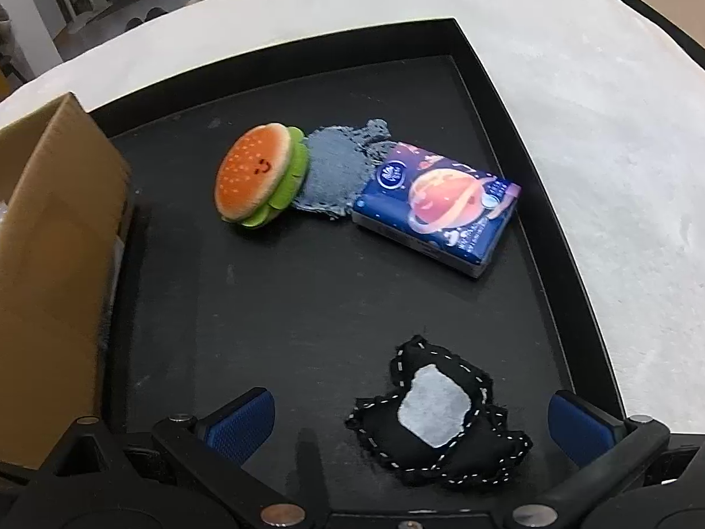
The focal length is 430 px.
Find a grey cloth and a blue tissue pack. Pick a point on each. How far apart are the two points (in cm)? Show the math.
Grey cloth: pixel (345, 157), depth ≈ 22.9 cm
Blue tissue pack: pixel (444, 209), depth ≈ 20.3 cm
Gap in the image plane ≈ 6.3 cm
Depth gap = 22.9 − 20.3 = 2.6 cm
Distance = √(gap in the image plane² + depth gap²) = √(6.3² + 2.6²) = 6.8 cm
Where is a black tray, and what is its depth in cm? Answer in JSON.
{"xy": [298, 307], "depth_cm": 20.7}
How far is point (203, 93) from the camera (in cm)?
29.2
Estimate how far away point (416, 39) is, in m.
0.291
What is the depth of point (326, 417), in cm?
17.9
